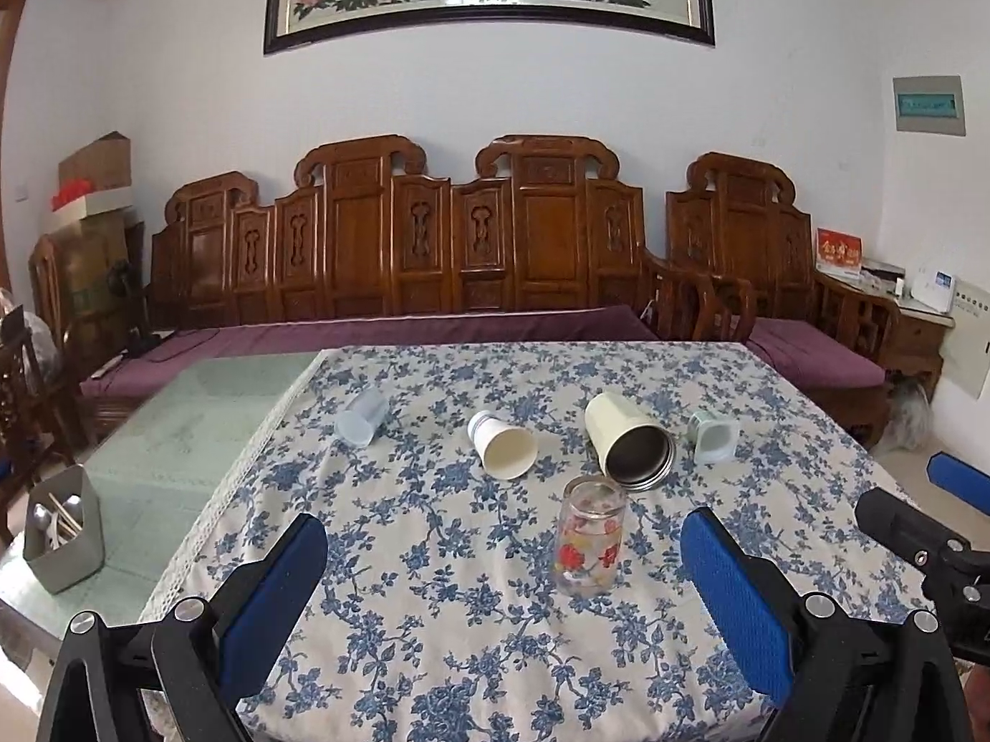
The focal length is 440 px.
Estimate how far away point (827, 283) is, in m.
1.404
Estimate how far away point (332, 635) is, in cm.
32.9
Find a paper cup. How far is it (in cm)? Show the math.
Location: (503, 445)
Opposite edges: (486, 472), (510, 424)
Apparent size = √((510 - 486)² + (472 - 424)²) = 54 px
Real size ≈ 6.6 cm
Depth = focal length × real size / apparent size = 440 × 6.6 / 54 = 53.8 cm
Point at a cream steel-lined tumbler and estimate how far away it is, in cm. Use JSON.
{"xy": [628, 442], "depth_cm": 52.7}
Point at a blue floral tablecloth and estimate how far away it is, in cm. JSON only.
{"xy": [478, 657], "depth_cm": 32.0}
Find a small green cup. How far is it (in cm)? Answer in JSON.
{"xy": [712, 438], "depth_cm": 54.6}
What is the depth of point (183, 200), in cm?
141.0
